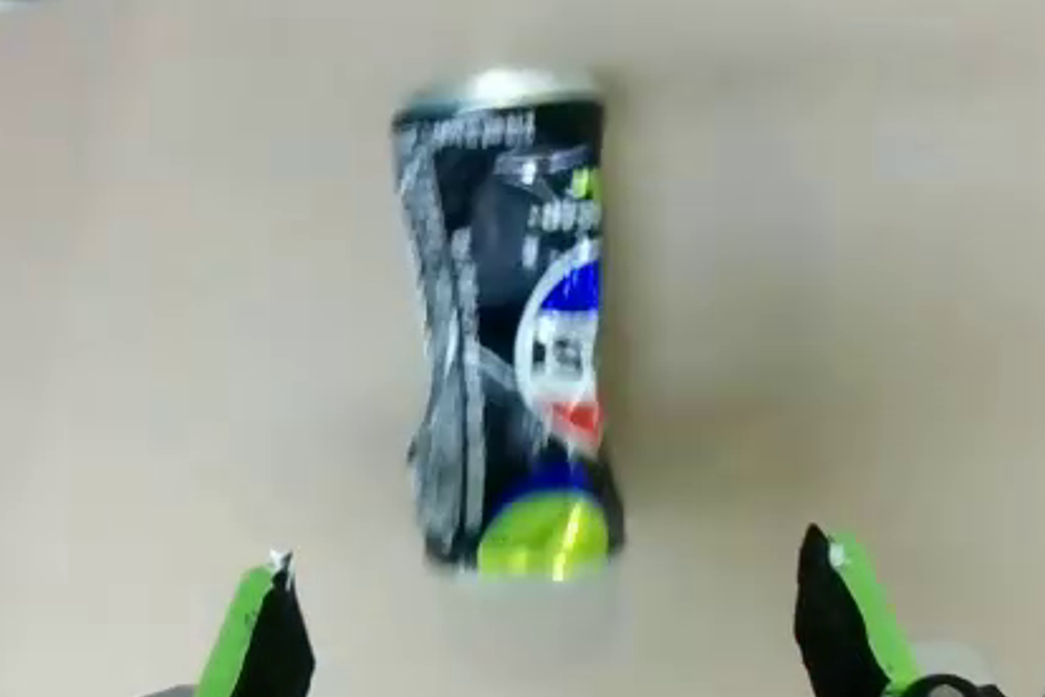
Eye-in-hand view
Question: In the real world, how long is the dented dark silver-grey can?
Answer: approx. 111 millimetres

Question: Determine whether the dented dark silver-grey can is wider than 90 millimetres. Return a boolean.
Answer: false

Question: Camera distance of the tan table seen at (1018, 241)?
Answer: approx. 217 millimetres

